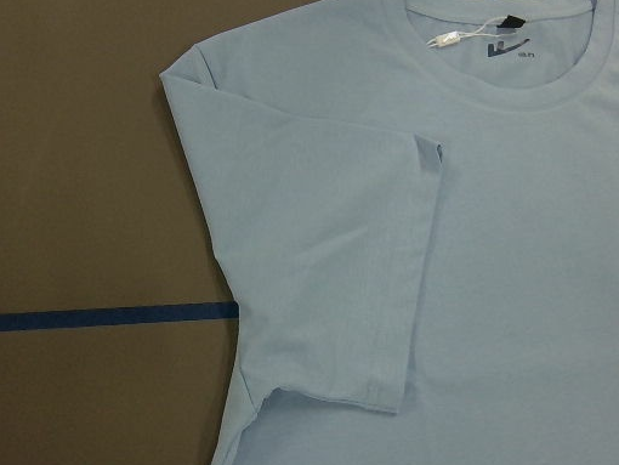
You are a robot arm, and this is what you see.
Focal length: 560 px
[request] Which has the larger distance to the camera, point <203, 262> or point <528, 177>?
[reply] Point <528, 177>.
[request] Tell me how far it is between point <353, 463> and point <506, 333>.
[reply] About 12.5 centimeters.
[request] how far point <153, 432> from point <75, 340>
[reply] About 6.9 centimeters.
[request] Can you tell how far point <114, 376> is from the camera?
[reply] About 31.3 centimeters.
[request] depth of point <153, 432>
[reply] About 30.7 centimeters.
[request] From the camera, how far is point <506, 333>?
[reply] About 35.6 centimeters.
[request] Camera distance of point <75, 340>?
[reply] About 31.6 centimeters.
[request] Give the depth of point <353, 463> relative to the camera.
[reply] About 31.5 centimeters.
